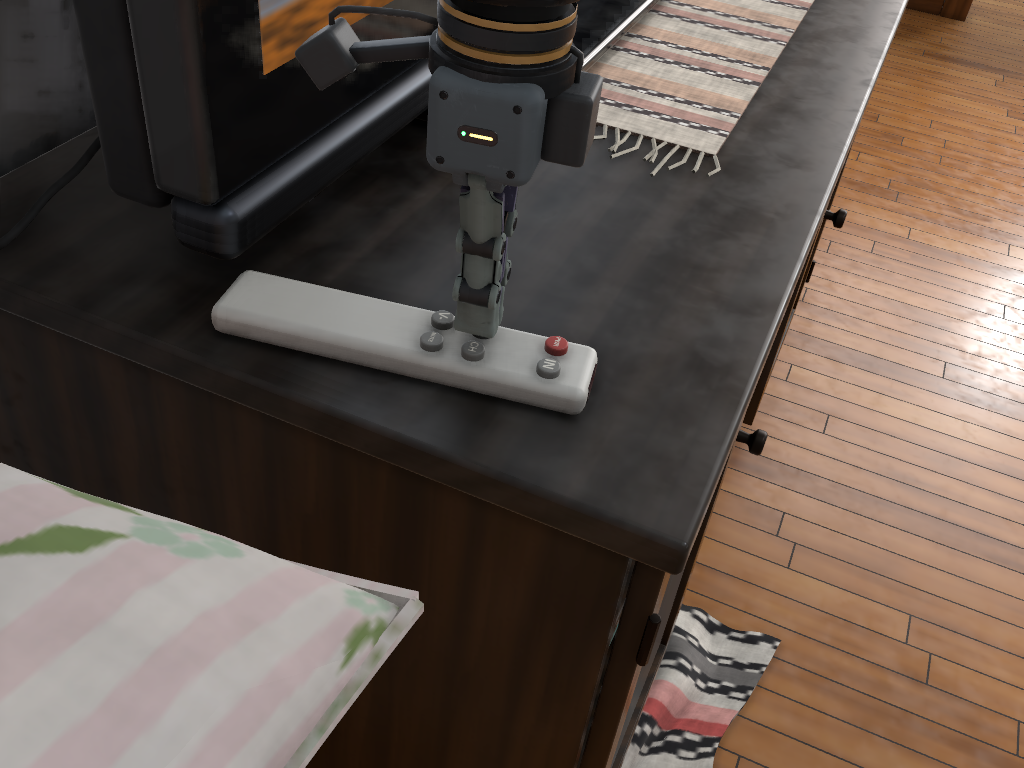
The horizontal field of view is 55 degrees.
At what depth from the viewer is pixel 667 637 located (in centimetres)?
117.9

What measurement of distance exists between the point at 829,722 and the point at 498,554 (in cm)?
92.3

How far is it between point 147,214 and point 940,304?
1.857m

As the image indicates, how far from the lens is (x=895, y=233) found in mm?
2336

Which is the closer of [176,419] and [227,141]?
[227,141]

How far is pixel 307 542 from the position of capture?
66.1 cm

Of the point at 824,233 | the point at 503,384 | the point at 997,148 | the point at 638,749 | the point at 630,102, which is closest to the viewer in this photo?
the point at 503,384

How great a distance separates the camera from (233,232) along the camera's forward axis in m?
0.603

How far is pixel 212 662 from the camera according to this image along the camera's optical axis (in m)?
0.212

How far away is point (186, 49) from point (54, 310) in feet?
0.619

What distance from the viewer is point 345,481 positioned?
1.983ft

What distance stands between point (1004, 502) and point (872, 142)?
4.457 ft

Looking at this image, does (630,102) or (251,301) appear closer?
(251,301)

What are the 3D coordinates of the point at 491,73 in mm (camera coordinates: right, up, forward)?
(-9, 136, 432)

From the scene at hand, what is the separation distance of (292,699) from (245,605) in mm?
24

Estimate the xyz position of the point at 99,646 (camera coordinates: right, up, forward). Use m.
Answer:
(-0.086, -0.054, 0.204)

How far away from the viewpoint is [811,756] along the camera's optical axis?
127.8 centimetres

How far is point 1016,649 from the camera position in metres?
1.439

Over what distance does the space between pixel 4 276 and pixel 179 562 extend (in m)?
0.470

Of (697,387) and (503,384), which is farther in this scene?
(697,387)

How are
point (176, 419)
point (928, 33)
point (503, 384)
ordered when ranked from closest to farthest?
point (503, 384)
point (176, 419)
point (928, 33)

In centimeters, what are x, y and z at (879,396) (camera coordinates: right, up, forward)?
(69.5, -2.4, 186.0)

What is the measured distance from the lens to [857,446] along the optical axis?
1.746 m
